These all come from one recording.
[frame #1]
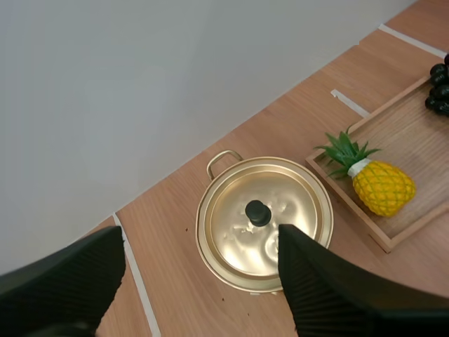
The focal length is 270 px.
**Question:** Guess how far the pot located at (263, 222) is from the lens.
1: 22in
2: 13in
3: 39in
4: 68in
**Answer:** 2

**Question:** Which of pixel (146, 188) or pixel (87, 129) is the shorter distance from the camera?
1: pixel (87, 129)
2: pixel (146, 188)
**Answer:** 1

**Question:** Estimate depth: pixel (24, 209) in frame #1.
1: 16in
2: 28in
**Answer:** 1

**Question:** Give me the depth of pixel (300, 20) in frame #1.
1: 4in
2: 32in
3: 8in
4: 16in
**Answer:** 4

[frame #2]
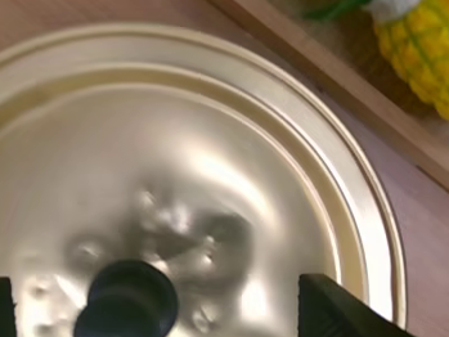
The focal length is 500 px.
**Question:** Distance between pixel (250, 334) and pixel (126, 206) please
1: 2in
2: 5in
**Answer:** 1

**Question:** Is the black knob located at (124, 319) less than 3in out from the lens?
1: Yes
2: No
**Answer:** 2

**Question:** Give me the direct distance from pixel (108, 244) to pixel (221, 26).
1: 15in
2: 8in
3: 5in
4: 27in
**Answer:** 3

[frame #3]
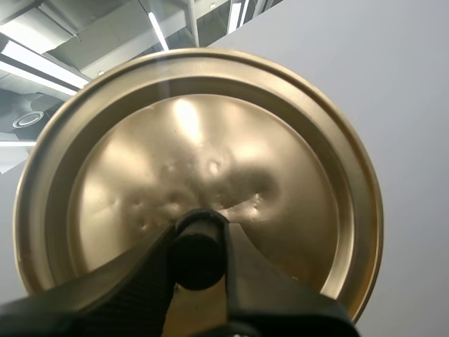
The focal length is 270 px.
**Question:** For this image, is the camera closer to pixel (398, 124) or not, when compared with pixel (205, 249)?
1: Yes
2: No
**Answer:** 2

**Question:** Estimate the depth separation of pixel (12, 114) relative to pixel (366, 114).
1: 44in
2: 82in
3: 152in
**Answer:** 1

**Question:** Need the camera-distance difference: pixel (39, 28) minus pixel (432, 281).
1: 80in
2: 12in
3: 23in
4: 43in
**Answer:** 4

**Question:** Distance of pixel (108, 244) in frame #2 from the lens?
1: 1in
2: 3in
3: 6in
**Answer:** 3

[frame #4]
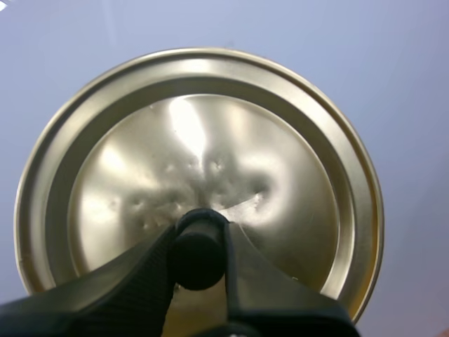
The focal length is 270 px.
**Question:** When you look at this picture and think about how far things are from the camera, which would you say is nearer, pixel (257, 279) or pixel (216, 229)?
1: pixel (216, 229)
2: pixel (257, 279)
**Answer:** 2

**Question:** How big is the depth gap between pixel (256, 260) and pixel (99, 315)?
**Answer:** 1in

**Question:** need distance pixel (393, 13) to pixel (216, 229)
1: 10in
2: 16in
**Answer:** 1

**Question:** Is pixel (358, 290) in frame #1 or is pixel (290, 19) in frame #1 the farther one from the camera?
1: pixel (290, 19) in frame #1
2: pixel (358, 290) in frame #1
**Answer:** 1

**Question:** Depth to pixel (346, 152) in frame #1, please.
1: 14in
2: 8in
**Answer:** 1

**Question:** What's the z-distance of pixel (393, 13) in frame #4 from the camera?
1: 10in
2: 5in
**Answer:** 1

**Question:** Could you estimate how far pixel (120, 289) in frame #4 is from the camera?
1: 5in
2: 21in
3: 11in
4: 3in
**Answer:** 4

